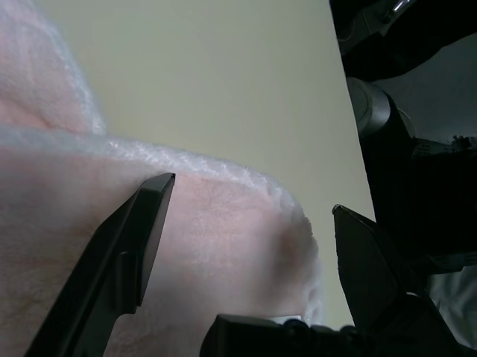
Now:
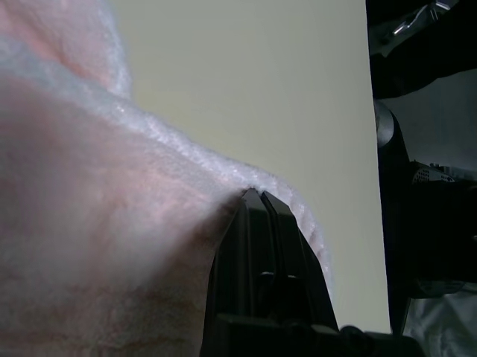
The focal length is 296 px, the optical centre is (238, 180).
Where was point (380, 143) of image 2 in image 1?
[376, 126]
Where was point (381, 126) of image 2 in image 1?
[376, 109]
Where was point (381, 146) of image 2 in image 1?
[377, 128]
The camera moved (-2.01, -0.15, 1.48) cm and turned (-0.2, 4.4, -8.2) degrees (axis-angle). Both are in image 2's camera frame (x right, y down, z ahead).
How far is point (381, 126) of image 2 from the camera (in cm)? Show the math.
In image 1: (376, 109)
Lens distortion: small
Corrected for the turn = (376, 109) rotated by (0.2, -4.4, 8.2) degrees = (358, 128)
Disparity in x = 358 - 381 = -23 px
Pixels from centre = 358 - 238 = 120 px
Depth = (focal length · move right - pixels from centre · move ahead) / disparity = (296 · (-2.01) - 120 · 1.48) / (-23) = (-594.96 - 177.6) / (-23) = -772.56 / (-23) = 33.6 cm
